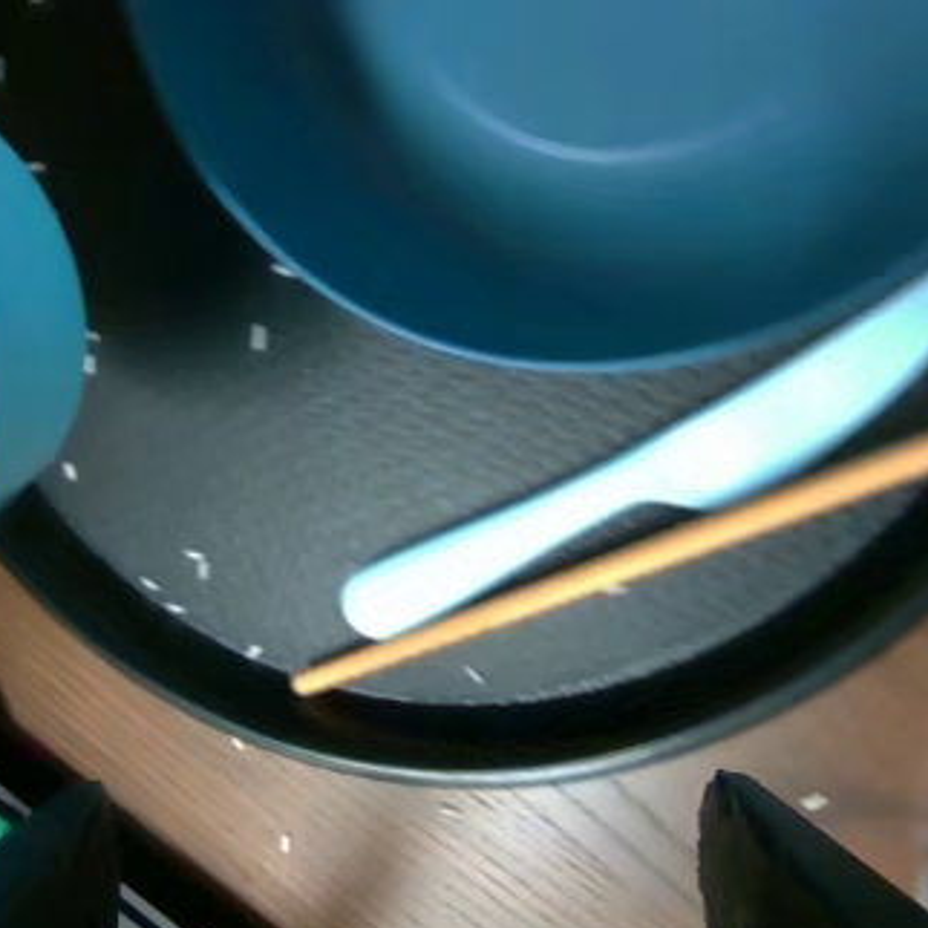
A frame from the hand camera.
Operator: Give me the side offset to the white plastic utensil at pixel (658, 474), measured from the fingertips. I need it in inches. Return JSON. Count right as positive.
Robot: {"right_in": 2.3}
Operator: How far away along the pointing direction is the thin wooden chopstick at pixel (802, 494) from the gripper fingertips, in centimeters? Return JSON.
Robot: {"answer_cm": 11.3}
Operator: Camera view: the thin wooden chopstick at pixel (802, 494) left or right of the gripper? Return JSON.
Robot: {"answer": "right"}
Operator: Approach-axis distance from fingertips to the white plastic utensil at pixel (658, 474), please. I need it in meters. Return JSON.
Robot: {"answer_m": 0.136}
